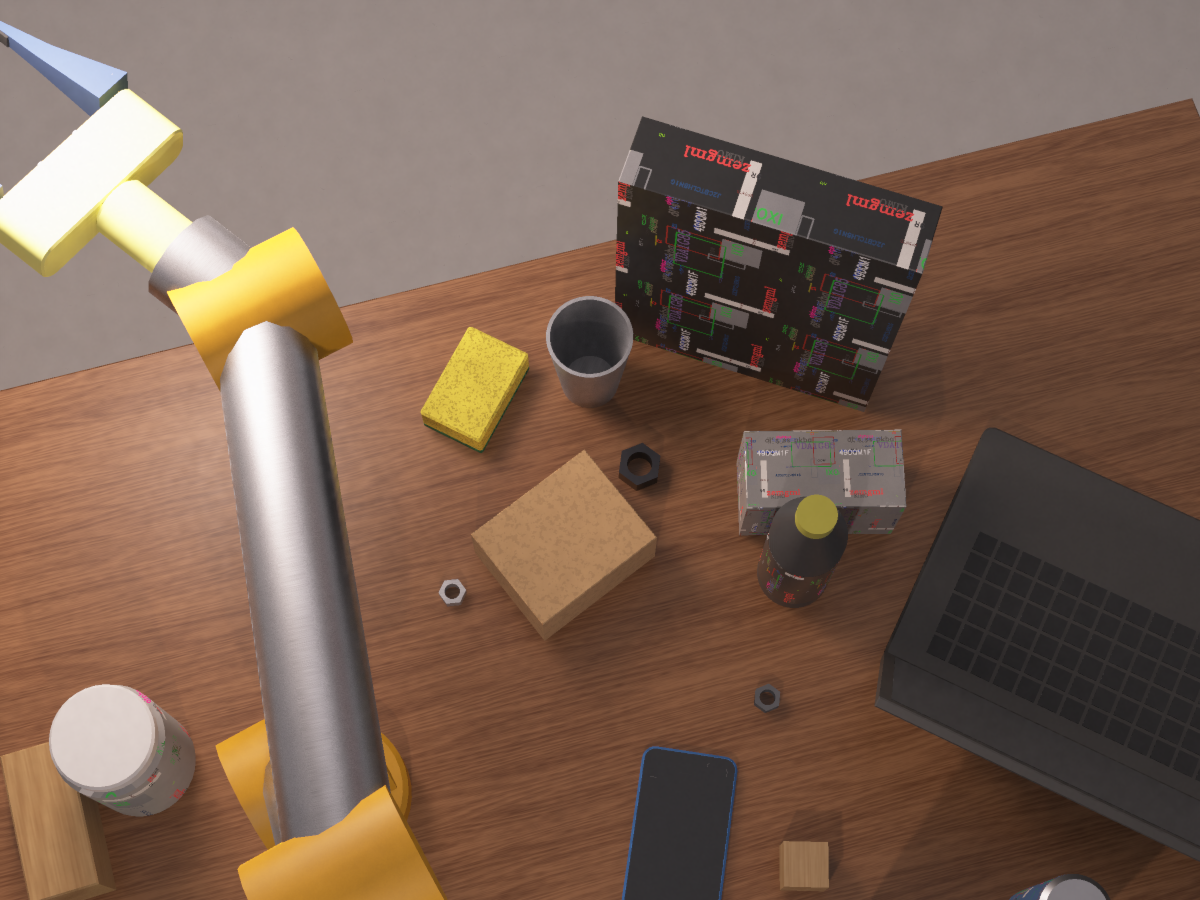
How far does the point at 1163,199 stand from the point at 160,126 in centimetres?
86.1

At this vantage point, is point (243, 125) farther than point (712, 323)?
Yes

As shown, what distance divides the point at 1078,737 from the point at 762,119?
4.208ft

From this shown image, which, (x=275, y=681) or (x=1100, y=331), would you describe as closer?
(x=275, y=681)

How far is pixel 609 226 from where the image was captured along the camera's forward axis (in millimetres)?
2489

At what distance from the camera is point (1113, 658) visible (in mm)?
1480

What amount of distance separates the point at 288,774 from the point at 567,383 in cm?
50.4

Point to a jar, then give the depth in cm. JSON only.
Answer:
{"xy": [122, 750], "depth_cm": 133.2}

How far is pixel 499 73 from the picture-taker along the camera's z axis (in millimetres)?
2560

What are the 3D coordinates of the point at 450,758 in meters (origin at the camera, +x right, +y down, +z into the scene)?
(-0.118, 0.243, 1.466)

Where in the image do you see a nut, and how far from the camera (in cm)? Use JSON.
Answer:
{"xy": [452, 584], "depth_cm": 150.2}

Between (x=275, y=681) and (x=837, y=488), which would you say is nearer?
(x=275, y=681)

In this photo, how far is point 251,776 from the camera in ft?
4.11

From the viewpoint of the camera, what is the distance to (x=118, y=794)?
4.402ft

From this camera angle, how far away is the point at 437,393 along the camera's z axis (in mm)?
1526

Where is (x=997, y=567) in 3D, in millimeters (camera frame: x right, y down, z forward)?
(321, 95, 1502)

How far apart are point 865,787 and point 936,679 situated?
102mm

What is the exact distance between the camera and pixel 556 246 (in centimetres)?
248.0

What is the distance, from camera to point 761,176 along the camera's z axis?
130.1cm
